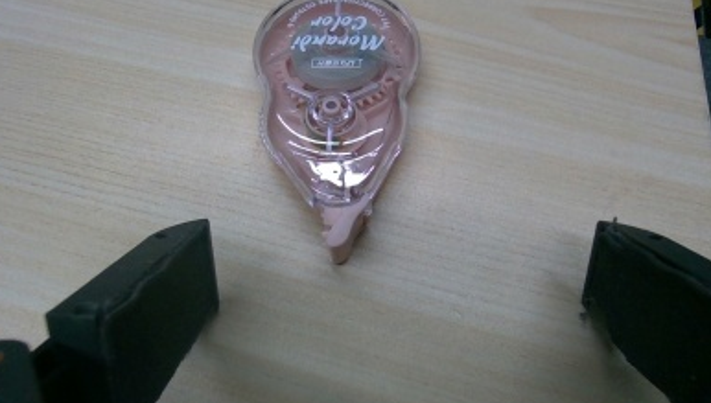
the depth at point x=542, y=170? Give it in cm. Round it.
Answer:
12 cm
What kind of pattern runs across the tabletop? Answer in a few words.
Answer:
Pale wood grain
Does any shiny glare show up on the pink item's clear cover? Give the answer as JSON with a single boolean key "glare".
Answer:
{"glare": true}
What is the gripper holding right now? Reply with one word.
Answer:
Nothing
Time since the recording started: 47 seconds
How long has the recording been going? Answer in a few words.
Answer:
47 seconds
